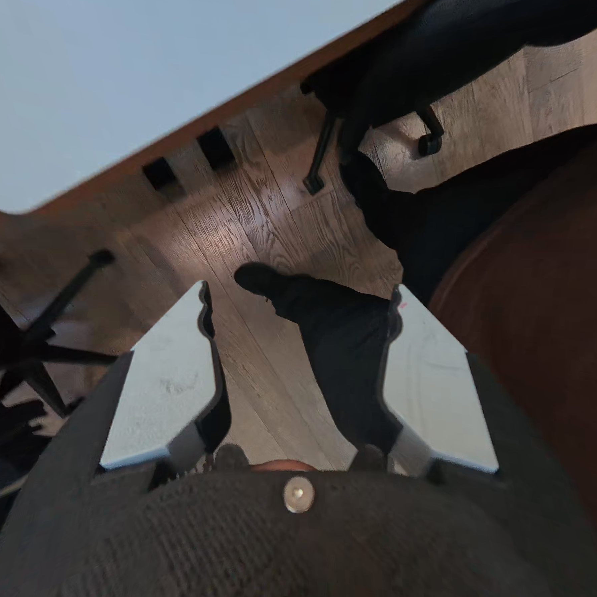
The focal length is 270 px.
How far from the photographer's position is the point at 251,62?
0.176 meters

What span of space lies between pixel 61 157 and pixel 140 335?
0.964 metres

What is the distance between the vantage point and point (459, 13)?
0.157 metres

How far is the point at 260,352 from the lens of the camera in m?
1.080

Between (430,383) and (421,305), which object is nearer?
(430,383)

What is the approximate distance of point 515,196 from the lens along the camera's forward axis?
259 millimetres

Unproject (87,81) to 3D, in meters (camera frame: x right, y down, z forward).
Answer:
(-0.131, -0.134, 0.173)

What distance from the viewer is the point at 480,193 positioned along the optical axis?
11.95 inches

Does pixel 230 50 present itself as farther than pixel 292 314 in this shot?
No

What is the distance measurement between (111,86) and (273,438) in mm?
1322

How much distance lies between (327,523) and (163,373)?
58mm

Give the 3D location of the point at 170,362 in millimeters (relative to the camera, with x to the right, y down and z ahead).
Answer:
(-39, 20, 83)

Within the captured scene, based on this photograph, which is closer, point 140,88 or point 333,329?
point 140,88

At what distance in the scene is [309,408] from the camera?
3.913 feet

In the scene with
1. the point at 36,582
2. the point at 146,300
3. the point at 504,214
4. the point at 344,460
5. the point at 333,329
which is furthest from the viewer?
the point at 344,460

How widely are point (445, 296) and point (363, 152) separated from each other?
79.8 centimetres

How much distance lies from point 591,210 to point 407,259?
22.2 centimetres

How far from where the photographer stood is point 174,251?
0.926 meters

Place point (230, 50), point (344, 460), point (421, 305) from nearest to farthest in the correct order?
point (421, 305) → point (230, 50) → point (344, 460)

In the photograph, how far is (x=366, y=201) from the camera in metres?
0.811

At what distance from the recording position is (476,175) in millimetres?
336

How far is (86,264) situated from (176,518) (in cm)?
111.9

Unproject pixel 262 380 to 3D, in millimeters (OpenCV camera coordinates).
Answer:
(-152, 349, 1125)
